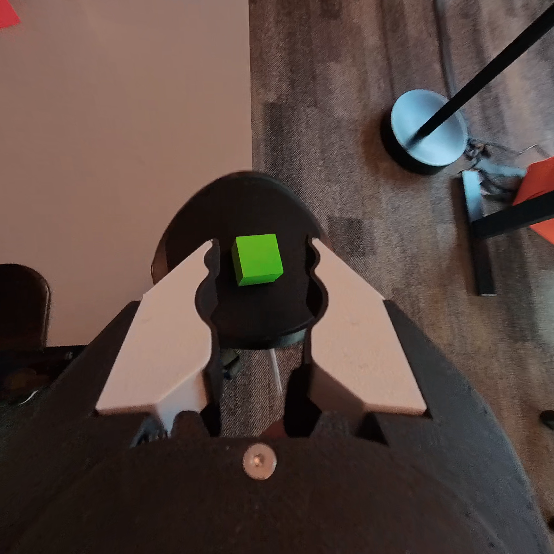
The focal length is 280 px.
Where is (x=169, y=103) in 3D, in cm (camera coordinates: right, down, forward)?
(-11.0, -17.8, 27.4)

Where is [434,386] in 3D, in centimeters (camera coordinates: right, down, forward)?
(3.7, 2.6, 7.0)

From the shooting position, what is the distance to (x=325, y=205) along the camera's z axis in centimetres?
112.8

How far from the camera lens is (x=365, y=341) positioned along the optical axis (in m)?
0.080

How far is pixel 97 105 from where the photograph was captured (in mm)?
255

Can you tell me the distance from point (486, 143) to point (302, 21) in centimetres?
104.9

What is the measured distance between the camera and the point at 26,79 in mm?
243

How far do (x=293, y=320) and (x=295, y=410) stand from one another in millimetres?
268

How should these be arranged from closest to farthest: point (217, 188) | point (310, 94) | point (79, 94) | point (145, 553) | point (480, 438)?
1. point (145, 553)
2. point (480, 438)
3. point (217, 188)
4. point (79, 94)
5. point (310, 94)

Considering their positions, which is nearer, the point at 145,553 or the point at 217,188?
the point at 145,553

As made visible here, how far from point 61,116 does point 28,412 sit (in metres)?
0.880

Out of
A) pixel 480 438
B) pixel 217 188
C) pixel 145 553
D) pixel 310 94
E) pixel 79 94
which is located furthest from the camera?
pixel 310 94

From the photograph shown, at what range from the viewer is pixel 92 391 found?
0.208 feet

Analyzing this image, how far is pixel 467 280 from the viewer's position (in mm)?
1225

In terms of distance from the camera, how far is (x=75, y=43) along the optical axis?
0.854ft

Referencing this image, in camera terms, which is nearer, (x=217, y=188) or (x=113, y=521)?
(x=113, y=521)

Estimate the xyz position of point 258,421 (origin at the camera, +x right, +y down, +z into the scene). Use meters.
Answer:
(-0.061, 0.464, 0.921)

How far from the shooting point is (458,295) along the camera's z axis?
1201 millimetres

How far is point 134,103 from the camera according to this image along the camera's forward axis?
0.265 meters

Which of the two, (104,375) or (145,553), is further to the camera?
(104,375)

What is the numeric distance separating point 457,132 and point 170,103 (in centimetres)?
142.1

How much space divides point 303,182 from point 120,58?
909 mm

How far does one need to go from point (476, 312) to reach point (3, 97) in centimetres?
147.6
